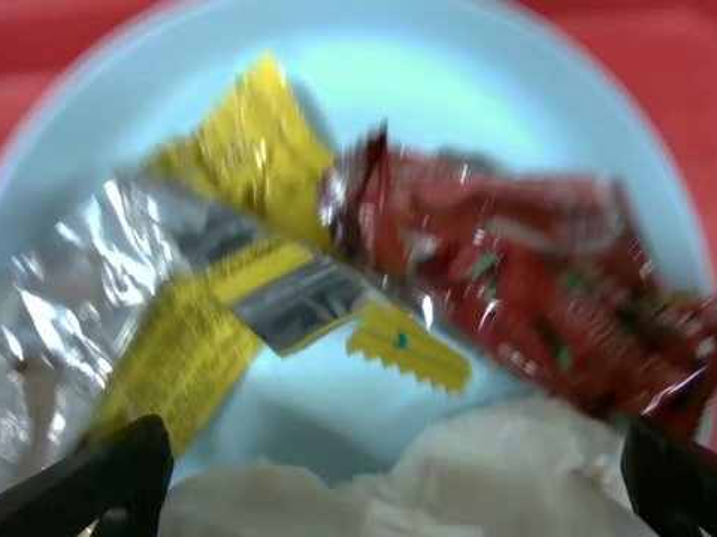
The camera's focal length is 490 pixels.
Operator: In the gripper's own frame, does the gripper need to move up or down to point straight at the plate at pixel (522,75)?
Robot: Move up.
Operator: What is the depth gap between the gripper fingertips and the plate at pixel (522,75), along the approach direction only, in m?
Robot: 0.080 m along the approach axis.
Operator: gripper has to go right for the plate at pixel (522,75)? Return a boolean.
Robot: True
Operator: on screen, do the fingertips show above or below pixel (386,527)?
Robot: The fingertips appear above pixel (386,527) in the photo.
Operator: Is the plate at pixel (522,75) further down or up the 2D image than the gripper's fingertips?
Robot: The plate at pixel (522,75) is further up in the 2D image.
